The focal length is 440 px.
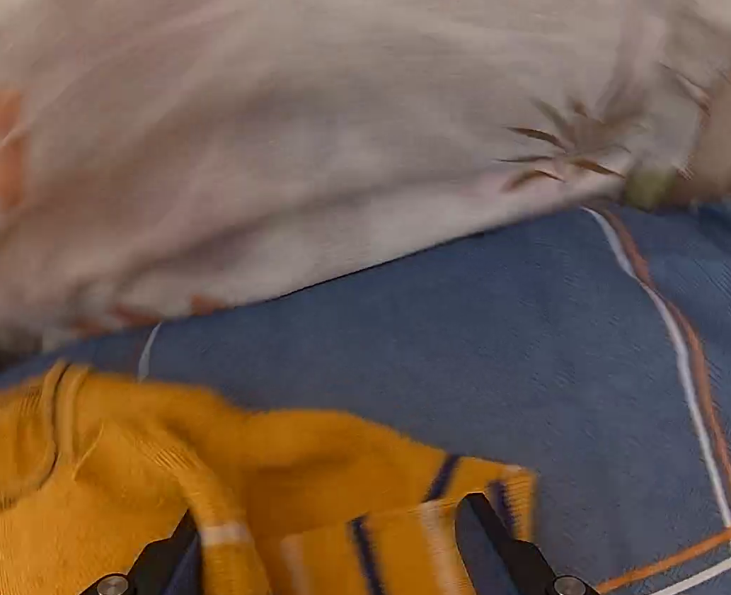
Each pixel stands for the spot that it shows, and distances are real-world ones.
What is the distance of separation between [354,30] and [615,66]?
0.11 metres

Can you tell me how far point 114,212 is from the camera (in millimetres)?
133

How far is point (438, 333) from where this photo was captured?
172mm

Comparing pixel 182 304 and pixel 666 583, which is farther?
pixel 182 304

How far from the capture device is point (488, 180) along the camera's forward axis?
0.594 feet

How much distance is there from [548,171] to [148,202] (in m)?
0.17

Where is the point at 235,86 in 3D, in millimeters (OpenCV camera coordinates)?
(-34, -61, 108)

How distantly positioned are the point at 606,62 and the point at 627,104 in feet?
0.15

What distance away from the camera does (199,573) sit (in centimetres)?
8.0

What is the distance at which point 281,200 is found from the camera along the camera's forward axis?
0.15 meters

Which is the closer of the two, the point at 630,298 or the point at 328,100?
the point at 328,100

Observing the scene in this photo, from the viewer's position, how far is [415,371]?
0.16 m

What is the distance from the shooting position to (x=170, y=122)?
0.363 ft

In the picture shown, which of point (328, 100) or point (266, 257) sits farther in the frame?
point (266, 257)

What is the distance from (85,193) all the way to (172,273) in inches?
2.27

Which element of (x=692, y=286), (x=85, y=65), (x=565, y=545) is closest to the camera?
(x=85, y=65)

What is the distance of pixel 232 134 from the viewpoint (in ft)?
0.40

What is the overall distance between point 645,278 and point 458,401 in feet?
0.33

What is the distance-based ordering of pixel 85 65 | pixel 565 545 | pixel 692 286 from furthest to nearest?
1. pixel 692 286
2. pixel 565 545
3. pixel 85 65

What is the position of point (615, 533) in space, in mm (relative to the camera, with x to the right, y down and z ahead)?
(85, 72, 111)

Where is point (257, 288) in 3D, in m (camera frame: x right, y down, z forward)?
(-0.048, -0.005, 0.192)

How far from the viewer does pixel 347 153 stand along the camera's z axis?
0.14 meters

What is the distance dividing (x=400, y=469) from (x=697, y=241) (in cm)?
18.3
